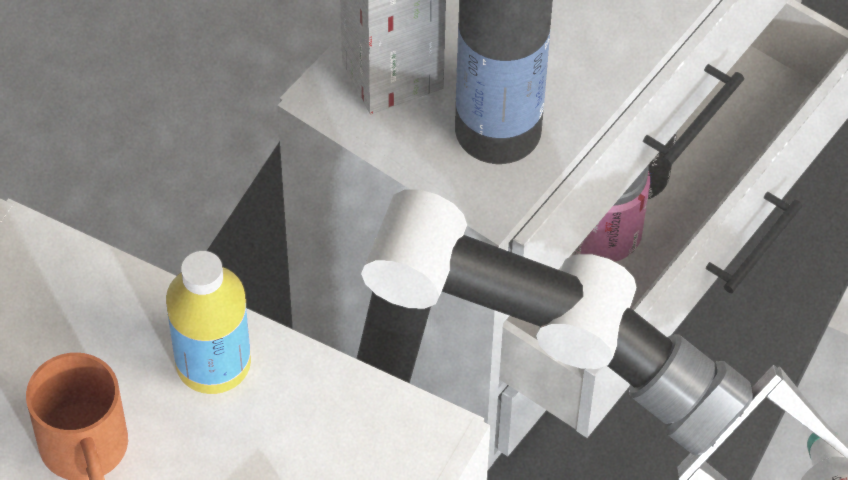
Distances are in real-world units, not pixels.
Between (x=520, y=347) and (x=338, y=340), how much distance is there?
0.253 metres

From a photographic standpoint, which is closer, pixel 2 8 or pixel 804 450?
pixel 804 450

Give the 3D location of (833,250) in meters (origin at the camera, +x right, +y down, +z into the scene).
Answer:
(0.428, 0.011, 2.651)

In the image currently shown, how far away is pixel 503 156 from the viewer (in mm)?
2185

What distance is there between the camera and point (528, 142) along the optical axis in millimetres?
2184

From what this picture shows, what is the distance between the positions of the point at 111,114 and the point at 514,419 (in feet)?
4.954

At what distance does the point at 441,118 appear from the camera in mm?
2221

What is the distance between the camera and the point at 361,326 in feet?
8.017

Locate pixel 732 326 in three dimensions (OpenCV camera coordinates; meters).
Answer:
(0.316, 0.089, 2.600)

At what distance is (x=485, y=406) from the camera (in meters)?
2.394

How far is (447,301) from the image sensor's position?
90.05 inches

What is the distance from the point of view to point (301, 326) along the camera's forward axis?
99.80 inches

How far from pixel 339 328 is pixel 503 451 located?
0.664 feet

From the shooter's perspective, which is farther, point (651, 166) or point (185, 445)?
point (651, 166)

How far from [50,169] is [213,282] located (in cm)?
192.9

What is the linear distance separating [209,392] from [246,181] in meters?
1.785

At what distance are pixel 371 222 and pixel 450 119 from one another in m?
0.125

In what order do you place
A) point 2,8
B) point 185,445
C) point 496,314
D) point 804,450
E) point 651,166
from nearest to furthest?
point 185,445, point 496,314, point 651,166, point 804,450, point 2,8

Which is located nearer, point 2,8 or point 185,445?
point 185,445

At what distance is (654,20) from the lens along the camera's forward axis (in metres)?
2.280

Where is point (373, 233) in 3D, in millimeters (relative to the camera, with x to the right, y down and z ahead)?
(-45, -6, 2285)

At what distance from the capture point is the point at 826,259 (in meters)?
2.645

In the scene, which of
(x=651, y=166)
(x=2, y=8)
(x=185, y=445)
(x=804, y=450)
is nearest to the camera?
(x=185, y=445)
